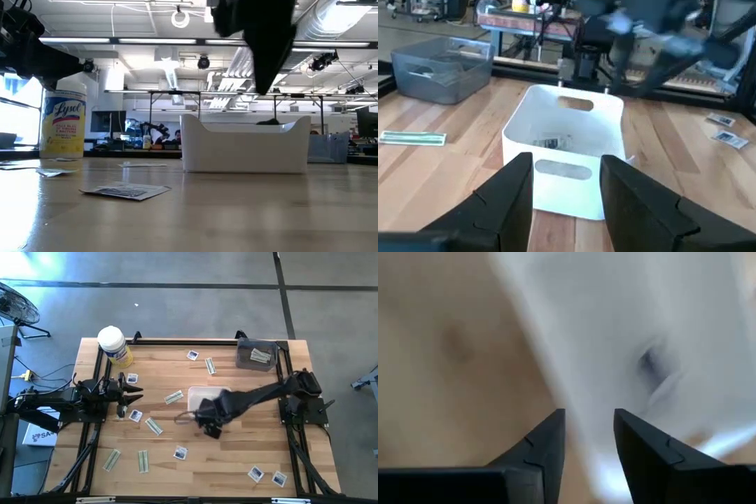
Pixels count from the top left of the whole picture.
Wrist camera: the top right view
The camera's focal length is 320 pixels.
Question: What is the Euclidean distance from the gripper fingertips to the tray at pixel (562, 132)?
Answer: 398 millimeters

